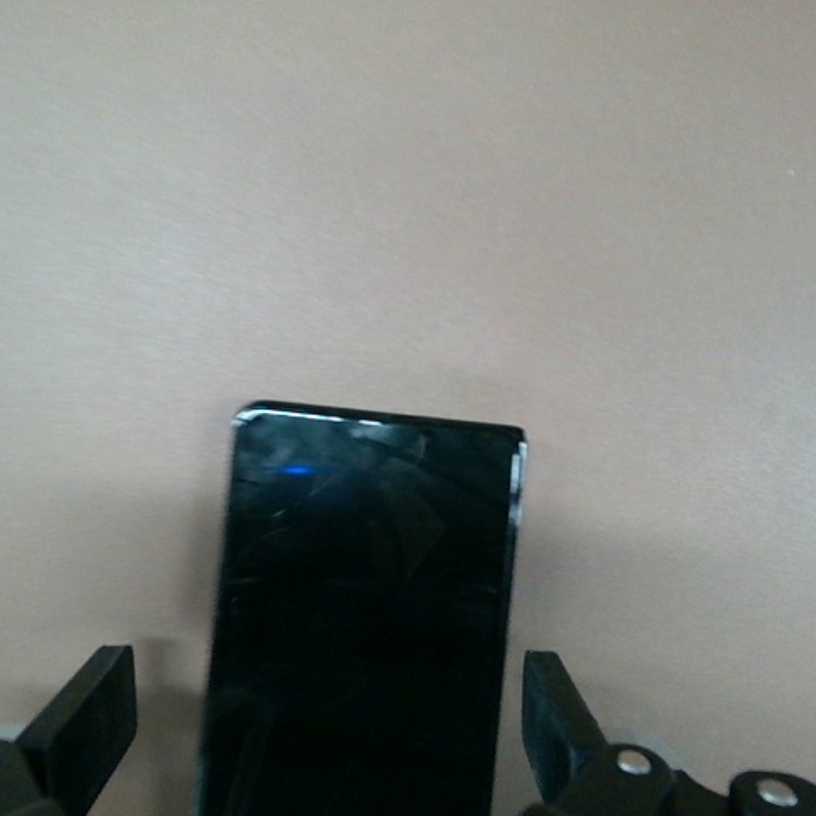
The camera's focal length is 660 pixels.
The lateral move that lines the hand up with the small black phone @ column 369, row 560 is 0.4 inches right.
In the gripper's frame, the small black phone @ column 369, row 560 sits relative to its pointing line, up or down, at 1.2 inches up.
